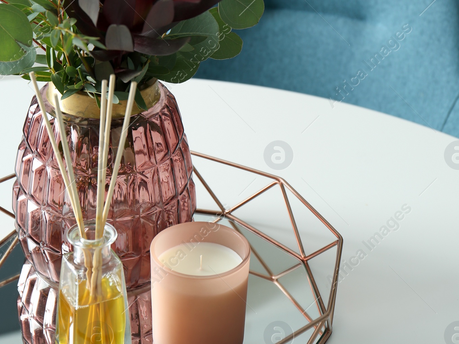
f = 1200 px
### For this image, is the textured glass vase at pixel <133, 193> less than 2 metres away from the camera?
Yes

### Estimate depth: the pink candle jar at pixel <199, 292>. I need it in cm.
87.2 centimetres

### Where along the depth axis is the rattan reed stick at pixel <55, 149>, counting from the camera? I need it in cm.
83.5 centimetres

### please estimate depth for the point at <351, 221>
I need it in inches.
42.8 inches

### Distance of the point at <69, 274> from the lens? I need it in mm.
853 millimetres

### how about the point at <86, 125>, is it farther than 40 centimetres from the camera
Yes

